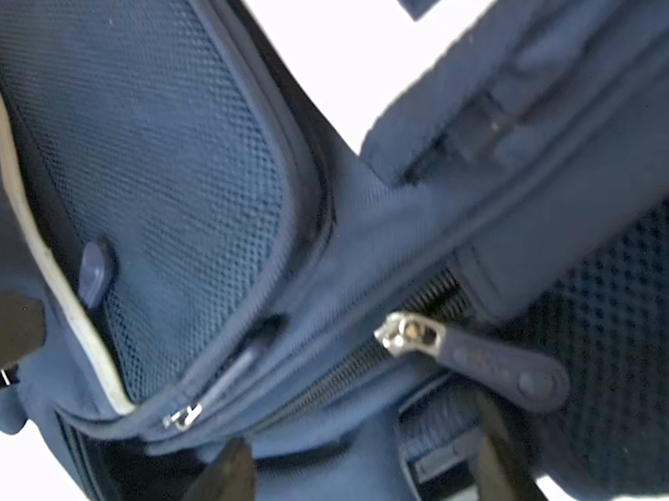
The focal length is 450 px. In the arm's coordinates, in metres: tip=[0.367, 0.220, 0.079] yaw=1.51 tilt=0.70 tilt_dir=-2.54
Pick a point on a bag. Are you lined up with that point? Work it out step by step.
Bag: pixel (549, 244)
Going straight down, the gripper lands at: (403, 417)
Offset right in the picture ≈ 0.036 m
Offset up in the picture ≈ 0.042 m
Picture right, in the arm's axes = (cos(yaw), sin(yaw)) = (cos(1.51), sin(1.51)) = (0.061, 0.998)
Picture up, in the arm's axes = (-sin(yaw), cos(yaw)) = (-0.998, 0.061)
Move = offset right × picture right + offset up × picture up = 0.036 × (0.061, 0.998) + 0.042 × (-0.998, 0.061) = (-0.040, 0.038) m
Target = tip + move = (0.367, 0.220) + (-0.040, 0.038) = (0.327, 0.258) m
Length of the move = √((-0.040)² + 0.038²) = 0.055 m
Lined up (within 0.02 m)? 0.055 ≥ 0.02, so no
